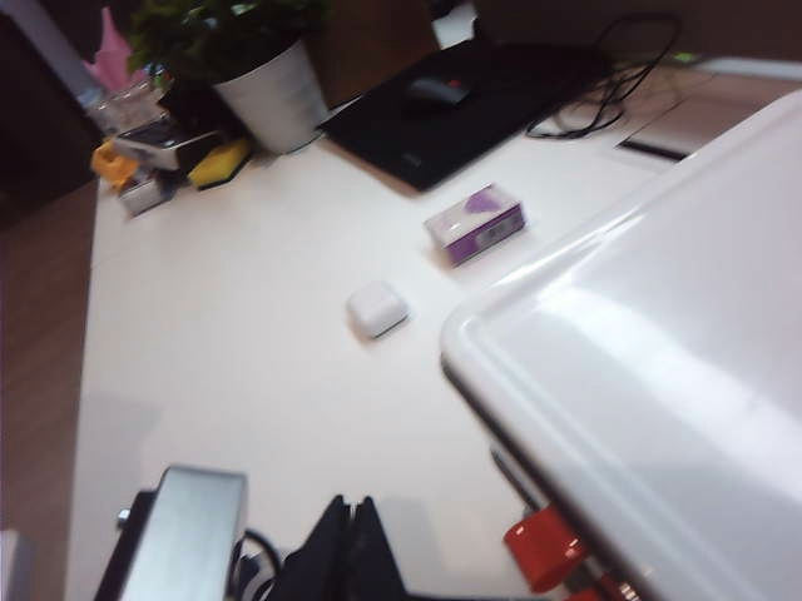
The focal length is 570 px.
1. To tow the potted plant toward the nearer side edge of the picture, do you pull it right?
no
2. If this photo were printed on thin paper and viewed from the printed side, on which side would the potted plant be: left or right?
left
